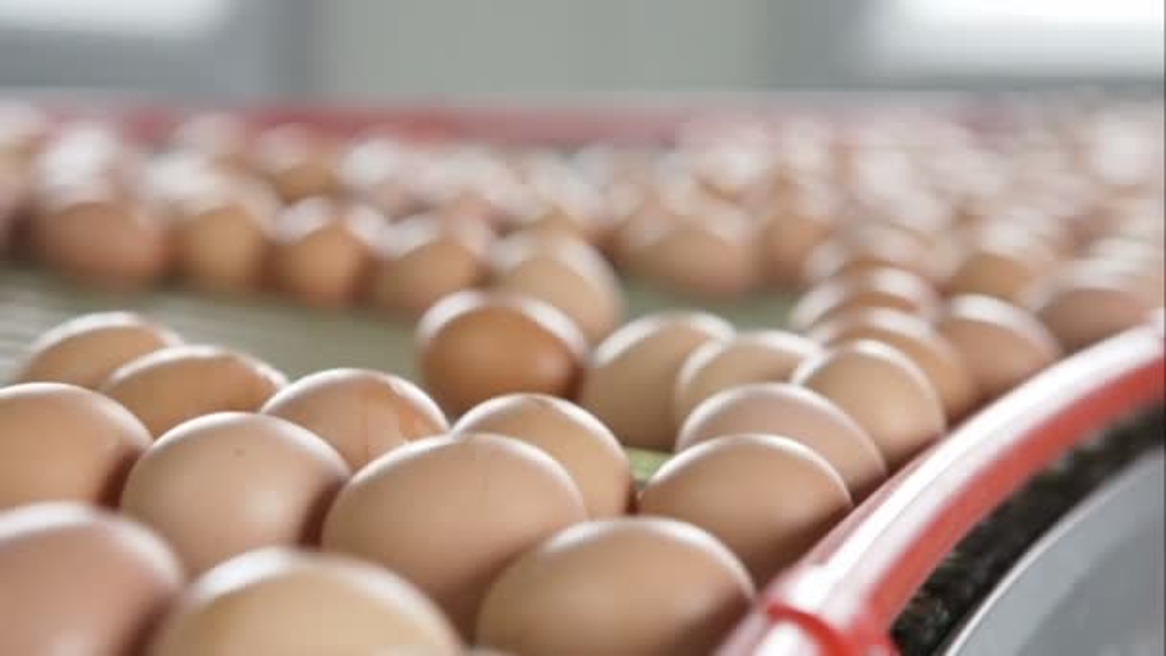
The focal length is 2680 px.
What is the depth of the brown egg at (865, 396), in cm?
77.2
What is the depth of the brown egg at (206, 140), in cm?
219.9
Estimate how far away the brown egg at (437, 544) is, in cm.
60.9
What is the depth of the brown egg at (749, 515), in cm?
65.3
